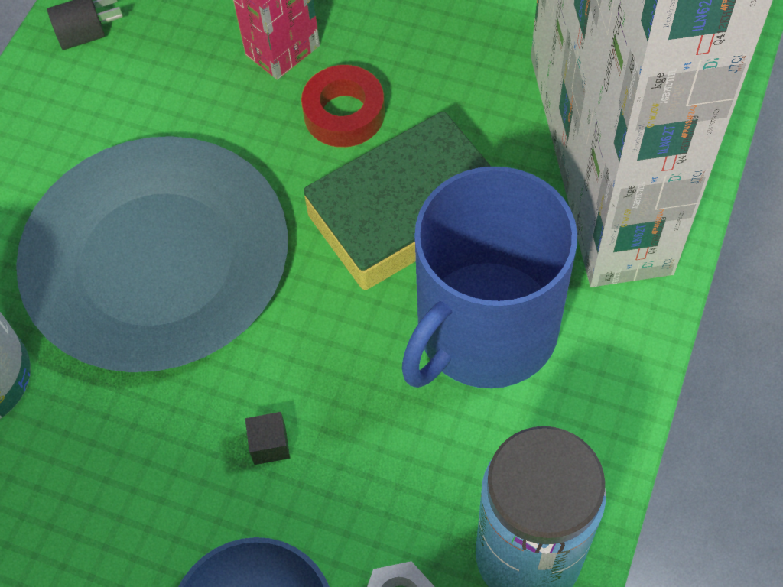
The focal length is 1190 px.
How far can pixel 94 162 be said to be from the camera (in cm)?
82.4

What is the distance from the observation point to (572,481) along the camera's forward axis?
57.9 centimetres

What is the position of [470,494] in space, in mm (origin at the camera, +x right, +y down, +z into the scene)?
(48, 121, 720)

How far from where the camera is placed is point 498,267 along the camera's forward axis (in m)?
0.788

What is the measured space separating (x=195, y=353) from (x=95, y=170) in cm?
16.3

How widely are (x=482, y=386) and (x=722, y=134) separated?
0.709ft

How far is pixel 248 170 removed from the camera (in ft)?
2.675

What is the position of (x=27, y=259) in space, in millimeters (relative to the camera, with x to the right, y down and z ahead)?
(-241, -23, 789)

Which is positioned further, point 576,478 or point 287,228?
point 287,228

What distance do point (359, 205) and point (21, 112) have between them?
0.892 ft

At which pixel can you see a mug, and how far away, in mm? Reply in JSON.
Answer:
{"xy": [489, 259], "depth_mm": 785}

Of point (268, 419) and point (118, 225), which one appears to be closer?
point (268, 419)

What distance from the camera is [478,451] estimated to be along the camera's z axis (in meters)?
0.732

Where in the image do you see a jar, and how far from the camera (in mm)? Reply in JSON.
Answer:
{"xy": [539, 509], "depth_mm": 574}

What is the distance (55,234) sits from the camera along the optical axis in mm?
803

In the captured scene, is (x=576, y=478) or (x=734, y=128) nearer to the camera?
(x=576, y=478)

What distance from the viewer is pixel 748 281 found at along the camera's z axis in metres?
1.602

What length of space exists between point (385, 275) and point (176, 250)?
0.143m

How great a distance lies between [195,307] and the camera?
78.2 centimetres
